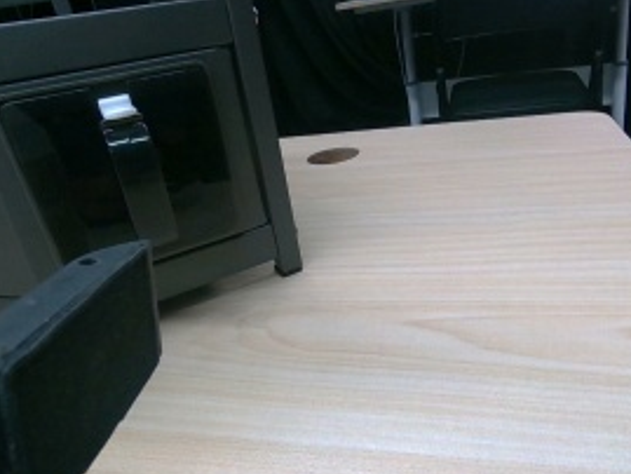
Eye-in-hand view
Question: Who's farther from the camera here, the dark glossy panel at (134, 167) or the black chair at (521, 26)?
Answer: The black chair.

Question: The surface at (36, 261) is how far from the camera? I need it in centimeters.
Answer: 31 centimeters.

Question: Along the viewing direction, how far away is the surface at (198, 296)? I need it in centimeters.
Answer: 37 centimeters.

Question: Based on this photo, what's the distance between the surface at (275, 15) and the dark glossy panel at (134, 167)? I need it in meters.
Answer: 2.21 meters.

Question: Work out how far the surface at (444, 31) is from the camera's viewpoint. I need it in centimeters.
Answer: 142 centimeters.

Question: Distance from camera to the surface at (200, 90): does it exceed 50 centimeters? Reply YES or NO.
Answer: NO.

